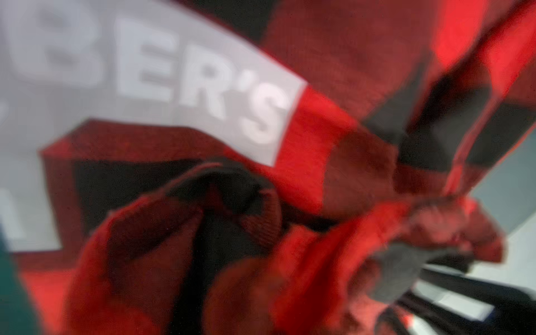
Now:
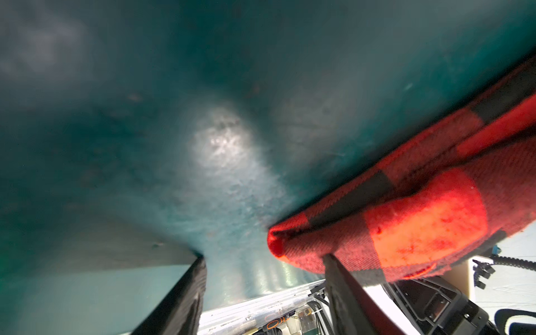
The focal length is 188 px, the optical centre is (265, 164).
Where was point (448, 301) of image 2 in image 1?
out of view
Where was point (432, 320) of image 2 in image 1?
out of view
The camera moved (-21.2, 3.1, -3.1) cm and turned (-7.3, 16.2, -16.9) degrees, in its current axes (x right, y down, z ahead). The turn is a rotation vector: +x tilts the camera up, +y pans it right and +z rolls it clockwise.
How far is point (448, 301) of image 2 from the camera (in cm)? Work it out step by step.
Match in image 1: out of view, so can't triangulate
Estimated depth: about 23.1 cm
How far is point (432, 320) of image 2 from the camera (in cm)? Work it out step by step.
Match in image 1: out of view, so can't triangulate
Estimated depth: about 23.3 cm
